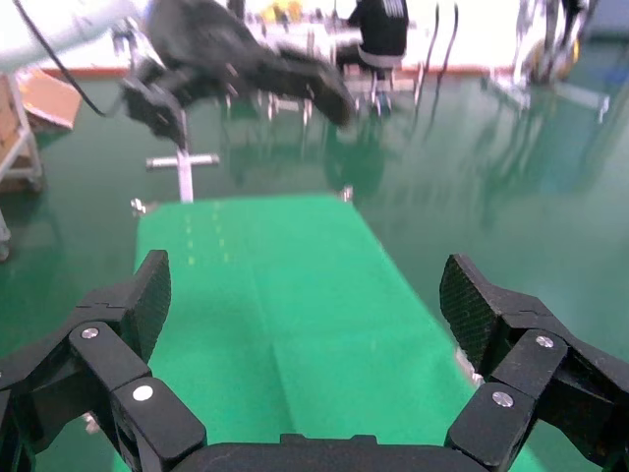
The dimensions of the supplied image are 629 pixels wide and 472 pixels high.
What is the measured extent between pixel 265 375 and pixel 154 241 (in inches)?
21.47

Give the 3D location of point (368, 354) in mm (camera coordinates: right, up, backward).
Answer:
(99, -224, -815)

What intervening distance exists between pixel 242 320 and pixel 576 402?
0.827m

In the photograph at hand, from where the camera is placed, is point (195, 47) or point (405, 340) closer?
point (195, 47)

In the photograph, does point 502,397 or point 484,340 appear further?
point 484,340

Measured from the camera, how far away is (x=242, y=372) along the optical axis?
0.774m

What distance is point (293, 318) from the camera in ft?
2.927

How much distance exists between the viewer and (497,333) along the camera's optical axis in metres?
0.120

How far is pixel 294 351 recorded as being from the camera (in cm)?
81.8

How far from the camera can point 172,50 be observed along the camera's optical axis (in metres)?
0.383

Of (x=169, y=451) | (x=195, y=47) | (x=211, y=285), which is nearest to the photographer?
(x=169, y=451)

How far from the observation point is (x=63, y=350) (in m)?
0.095

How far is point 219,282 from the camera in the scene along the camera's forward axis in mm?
985

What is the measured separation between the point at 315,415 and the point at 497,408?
2.214 feet

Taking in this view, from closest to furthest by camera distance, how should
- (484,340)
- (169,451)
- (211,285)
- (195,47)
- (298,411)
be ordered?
(169,451) → (484,340) → (195,47) → (298,411) → (211,285)

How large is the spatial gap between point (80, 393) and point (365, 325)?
813 millimetres

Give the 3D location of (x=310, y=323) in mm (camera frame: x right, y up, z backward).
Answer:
(-11, -179, -882)

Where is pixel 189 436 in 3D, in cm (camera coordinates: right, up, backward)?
(-2.2, -3.4, -7.1)

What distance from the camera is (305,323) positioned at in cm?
88.2

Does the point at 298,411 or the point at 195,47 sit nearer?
the point at 195,47

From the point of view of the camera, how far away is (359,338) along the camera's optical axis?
85.0 cm

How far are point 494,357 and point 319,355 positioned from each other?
28.26 inches

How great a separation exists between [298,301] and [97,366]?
2.810 feet
